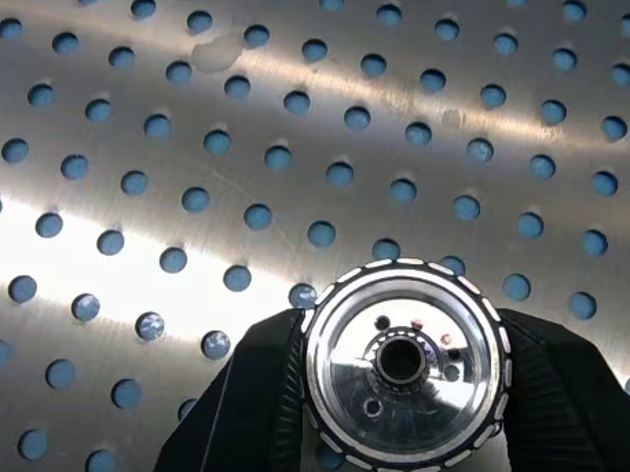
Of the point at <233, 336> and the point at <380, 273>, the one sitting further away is the point at <233, 336>.
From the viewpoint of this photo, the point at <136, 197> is fourteen centimetres away.
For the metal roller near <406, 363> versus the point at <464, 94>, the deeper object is the point at <464, 94>.
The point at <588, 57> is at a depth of sixteen centimetres.
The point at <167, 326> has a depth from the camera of thirteen centimetres.
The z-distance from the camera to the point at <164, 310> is thirteen centimetres.
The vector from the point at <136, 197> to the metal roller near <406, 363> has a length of nine centimetres.
